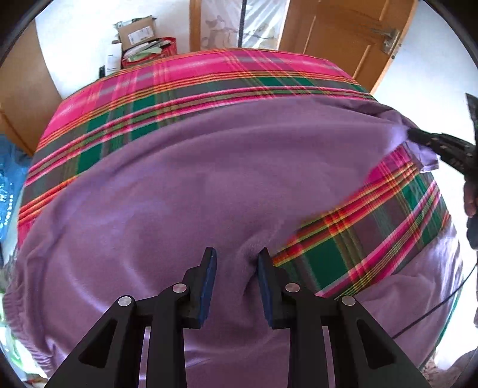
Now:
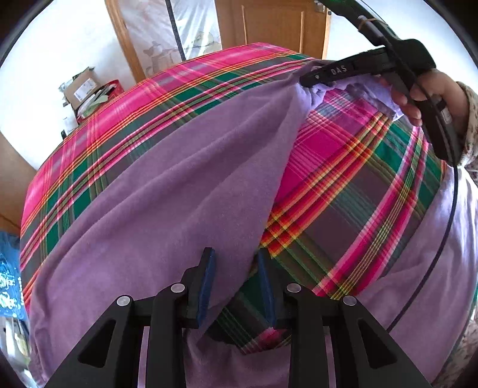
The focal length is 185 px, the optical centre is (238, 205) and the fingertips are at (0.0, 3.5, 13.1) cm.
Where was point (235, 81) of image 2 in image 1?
[311, 89]
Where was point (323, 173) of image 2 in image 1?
[369, 191]
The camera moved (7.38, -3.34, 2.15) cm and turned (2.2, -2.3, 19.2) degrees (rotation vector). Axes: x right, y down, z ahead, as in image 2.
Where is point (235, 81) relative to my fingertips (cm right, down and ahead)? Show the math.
Match in image 1: (311, 89)
Lens distortion: too large to triangulate
Depth ~ 25.4 cm
Right of the camera ~ -0.5 cm
Down from the camera ~ -20.4 cm
From the fingertips = (right, down, depth) - fingertips = (-0.5, -20.4, 25.4) - (0.0, 3.5, 13.1) = (-0.5, -23.9, 12.3) cm
Would closing now pinch that exact spot? no
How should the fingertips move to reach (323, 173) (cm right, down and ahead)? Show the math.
Match in image 1: (369, 191)
Lens distortion: too large to triangulate
Depth ~ 15.9 cm
Right of the camera ~ 8.1 cm
Down from the camera ~ -3.0 cm
From the fingertips = (right, down, depth) - fingertips = (8.1, -3.0, 15.9) - (0.0, 3.5, 13.1) = (8.1, -6.5, 2.8) cm
Would closing now pinch that exact spot? no
